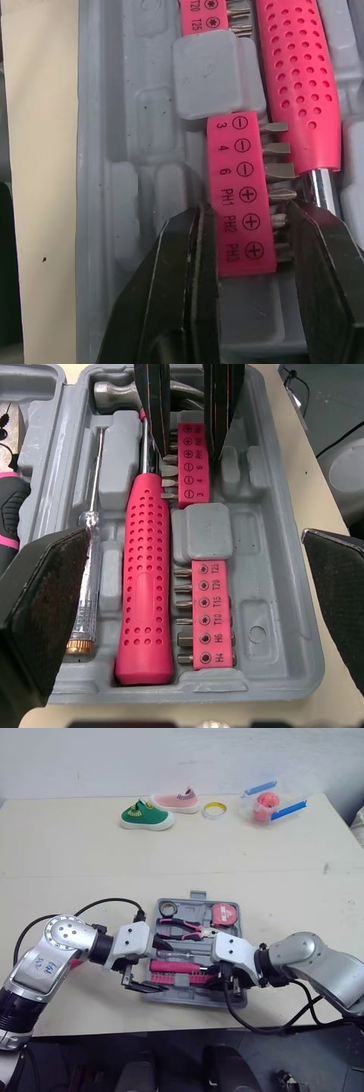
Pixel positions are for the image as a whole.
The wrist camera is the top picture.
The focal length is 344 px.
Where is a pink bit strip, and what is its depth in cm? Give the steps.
Location: (238, 192)
Edge pixels: (229, 113), (249, 275)
Size in the image = √((249 - 229)² + (275 - 113)²) = 163 px
Physical size ≈ 4.9 cm
Depth = focal length × physical size / size in the image = 344 × 4.9 / 163 = 10.3 cm
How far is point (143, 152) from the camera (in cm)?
11.7
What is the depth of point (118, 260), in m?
0.103
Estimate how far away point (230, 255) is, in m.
0.094
